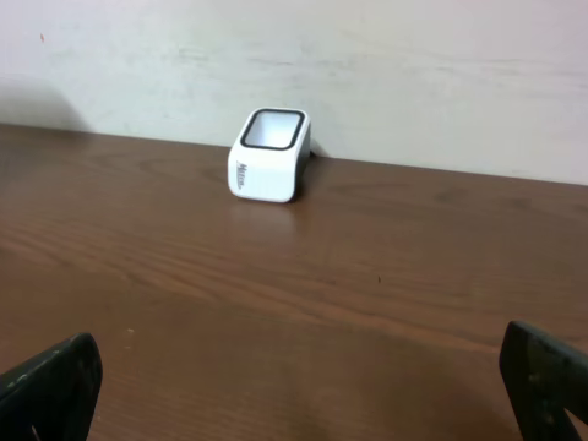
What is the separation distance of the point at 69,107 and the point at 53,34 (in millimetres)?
125

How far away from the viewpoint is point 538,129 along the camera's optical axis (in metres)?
0.511

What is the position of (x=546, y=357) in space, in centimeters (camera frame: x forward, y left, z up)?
(7.9, -5.0, -2.7)

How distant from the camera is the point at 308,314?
1.103 ft

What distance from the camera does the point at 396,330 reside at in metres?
0.321

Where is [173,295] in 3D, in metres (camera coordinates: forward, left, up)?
(0.357, 0.108, -0.068)

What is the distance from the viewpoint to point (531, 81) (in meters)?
0.487

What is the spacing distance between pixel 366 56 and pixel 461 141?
0.175 meters

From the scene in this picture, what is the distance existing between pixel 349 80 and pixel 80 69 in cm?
47.4

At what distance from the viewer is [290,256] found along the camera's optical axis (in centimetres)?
40.7

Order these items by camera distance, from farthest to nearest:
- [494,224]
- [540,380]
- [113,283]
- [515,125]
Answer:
[515,125] → [494,224] → [113,283] → [540,380]

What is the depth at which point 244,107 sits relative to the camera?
62.6 centimetres

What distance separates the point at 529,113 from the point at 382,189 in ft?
0.685

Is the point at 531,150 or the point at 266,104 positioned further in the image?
the point at 266,104

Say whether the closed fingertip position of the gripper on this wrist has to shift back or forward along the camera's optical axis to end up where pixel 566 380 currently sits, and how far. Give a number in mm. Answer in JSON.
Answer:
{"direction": "back", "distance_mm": 22}

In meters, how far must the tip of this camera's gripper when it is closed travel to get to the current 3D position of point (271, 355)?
0.216

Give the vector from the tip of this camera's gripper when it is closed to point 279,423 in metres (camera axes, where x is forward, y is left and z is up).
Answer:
(0.158, 0.009, -0.095)

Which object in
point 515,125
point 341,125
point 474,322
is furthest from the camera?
point 341,125

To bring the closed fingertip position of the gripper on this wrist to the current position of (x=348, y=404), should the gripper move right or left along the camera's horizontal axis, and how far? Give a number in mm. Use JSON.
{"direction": "right", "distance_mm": 37}

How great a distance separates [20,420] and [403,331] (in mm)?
291

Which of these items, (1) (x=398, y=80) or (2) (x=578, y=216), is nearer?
(2) (x=578, y=216)

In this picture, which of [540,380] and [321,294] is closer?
[540,380]

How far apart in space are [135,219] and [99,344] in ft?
0.635

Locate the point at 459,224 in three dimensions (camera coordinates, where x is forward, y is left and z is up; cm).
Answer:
(45.4, -19.0, -0.5)

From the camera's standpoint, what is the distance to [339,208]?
49.1cm

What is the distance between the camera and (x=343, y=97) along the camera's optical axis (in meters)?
0.570

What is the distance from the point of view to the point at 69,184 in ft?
1.829
